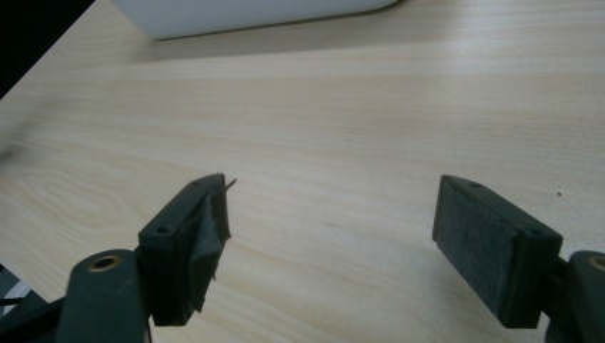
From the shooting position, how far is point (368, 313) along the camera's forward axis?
123 mm

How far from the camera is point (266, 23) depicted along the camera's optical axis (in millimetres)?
257

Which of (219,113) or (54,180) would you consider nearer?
(219,113)

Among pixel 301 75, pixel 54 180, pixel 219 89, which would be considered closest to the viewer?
pixel 301 75

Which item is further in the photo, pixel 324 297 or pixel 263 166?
pixel 263 166

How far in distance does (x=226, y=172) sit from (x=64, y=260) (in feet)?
0.428

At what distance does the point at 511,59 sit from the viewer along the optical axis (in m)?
0.156

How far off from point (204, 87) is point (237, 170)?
9.9cm

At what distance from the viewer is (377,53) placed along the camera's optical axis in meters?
0.195

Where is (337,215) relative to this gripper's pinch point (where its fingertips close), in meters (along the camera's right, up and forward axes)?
(0.008, -0.015, 0.038)

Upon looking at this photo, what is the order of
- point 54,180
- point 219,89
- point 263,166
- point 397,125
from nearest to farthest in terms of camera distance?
point 397,125, point 263,166, point 219,89, point 54,180

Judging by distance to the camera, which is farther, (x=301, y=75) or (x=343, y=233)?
(x=301, y=75)

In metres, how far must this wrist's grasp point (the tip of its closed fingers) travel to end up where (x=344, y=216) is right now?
0.041

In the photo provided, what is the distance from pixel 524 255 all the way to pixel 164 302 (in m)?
0.077

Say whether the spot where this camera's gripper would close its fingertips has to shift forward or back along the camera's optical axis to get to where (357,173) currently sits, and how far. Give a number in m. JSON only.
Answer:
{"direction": "forward", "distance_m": 0.045}

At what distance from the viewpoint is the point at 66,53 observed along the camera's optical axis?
43.5 cm

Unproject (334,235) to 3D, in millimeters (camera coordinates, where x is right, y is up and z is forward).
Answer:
(15, -30, 146)

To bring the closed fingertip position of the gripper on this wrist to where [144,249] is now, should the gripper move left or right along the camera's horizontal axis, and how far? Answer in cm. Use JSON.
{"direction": "left", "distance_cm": 4.2}

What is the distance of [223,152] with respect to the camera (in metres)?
0.204

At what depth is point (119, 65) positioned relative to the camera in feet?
1.127

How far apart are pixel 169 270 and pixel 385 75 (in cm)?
16.1

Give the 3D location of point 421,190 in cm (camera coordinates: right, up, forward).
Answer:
(5.4, -0.9, 14.0)

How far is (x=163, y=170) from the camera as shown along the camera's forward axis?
21.8 cm

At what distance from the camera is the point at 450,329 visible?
111 mm

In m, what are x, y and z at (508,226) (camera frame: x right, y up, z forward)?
(0.045, -0.012, 0.066)

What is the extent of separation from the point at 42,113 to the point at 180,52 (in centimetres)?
19.8

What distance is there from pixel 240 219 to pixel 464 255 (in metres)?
0.117
